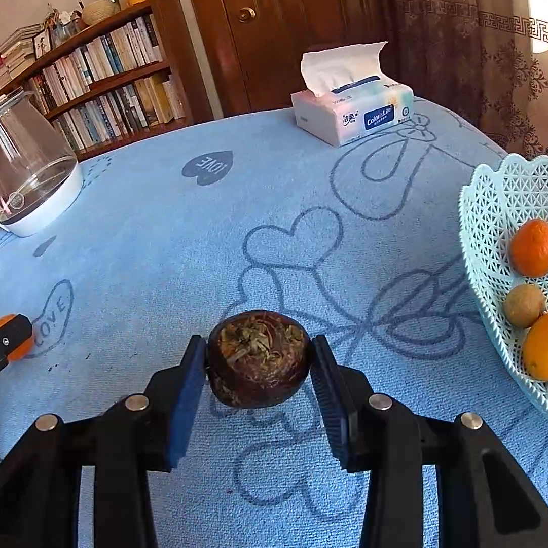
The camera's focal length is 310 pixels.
### Of the two upright gridlines in a rule-of-thirds overlay, which one, left or right, is more distant from the pale blue lattice fruit basket near (512, 197)?
left

### If the tissue box near (353, 111) were set centered on the dark brown round fruit near (257, 365), would some of the dark brown round fruit near (257, 365) still show around it when seen from above?
no

### Which item needs only a narrow doorway for the arm to carry it through, the tissue box near (353, 111) or the dark brown round fruit near (257, 365)?
the dark brown round fruit

